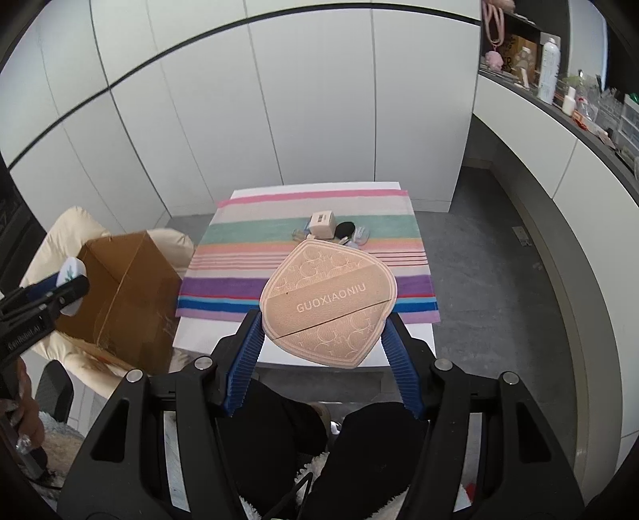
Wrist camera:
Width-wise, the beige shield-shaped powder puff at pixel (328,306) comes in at 6.0 centimetres.
